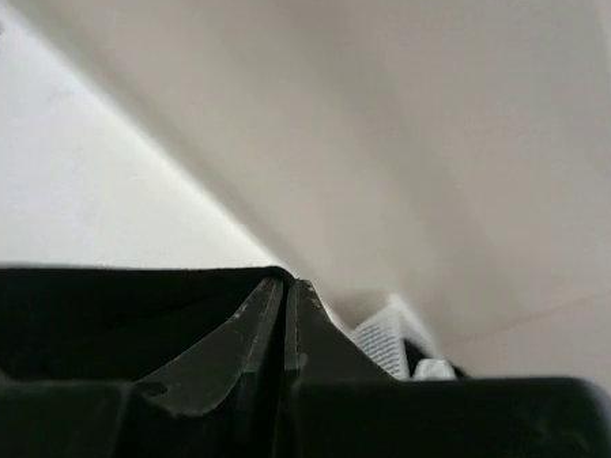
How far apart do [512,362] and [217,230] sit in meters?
0.64

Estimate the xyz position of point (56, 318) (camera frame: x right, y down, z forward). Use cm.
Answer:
(-10.2, 3.7, 21.5)

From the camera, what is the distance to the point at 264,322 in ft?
0.35

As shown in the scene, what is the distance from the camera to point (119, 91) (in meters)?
0.64

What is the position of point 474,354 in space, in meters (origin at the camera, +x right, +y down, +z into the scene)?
(0.338, 0.251, 1.060)

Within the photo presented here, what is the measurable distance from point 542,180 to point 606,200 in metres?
0.12

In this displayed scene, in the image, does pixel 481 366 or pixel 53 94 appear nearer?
pixel 53 94

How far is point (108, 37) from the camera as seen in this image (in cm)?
60.0

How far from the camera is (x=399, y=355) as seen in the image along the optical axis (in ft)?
2.83

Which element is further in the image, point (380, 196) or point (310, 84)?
point (380, 196)

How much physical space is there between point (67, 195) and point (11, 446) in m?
0.52

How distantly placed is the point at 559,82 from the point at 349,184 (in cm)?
29.9

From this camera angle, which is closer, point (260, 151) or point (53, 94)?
point (53, 94)

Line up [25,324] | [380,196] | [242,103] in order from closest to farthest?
[25,324] → [242,103] → [380,196]

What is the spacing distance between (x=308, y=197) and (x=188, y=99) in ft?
0.74

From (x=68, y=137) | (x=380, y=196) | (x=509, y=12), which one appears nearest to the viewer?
(x=68, y=137)

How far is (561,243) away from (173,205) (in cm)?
62.3

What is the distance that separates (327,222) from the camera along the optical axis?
0.82 meters

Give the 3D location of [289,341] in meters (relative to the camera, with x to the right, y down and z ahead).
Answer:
(-0.003, 0.021, 0.097)

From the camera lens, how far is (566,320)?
38.82 inches

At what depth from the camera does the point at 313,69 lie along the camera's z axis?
0.63 m

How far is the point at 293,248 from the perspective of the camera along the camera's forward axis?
0.86m

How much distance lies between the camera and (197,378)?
7.9 centimetres
